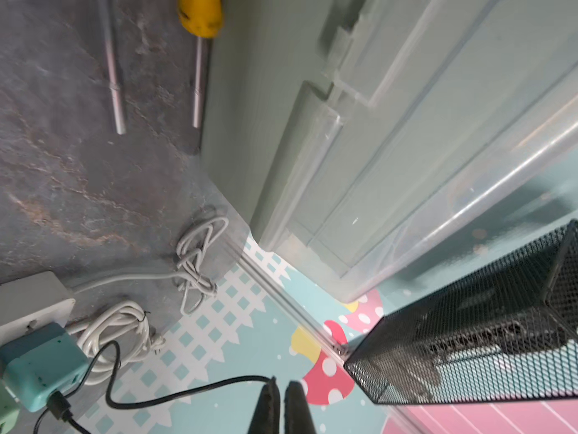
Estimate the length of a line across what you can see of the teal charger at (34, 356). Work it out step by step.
Real size ≈ 4.9 cm
Edge pixels: (19, 337), (60, 390)
Size in the image = sqrt((60 - 19)^2 + (390 - 337)^2) = 67 px
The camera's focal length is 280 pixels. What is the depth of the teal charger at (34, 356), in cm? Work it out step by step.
Depth = focal length * real size / size in the image = 280 * 4.9 / 67 = 20.5 cm
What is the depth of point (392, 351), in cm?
40.0
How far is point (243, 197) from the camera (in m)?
0.27
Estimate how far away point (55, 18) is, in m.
0.13
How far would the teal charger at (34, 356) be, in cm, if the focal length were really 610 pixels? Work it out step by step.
Depth = focal length * real size / size in the image = 610 * 4.9 / 67 = 44.6 cm
